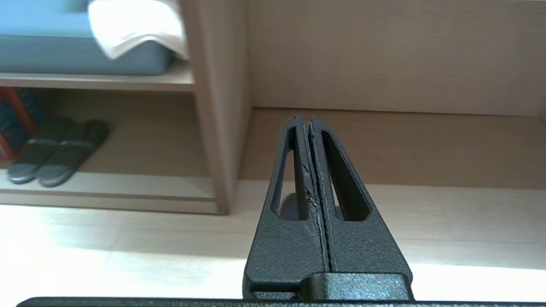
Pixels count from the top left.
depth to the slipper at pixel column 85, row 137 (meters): 0.958
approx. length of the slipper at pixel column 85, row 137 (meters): 0.261
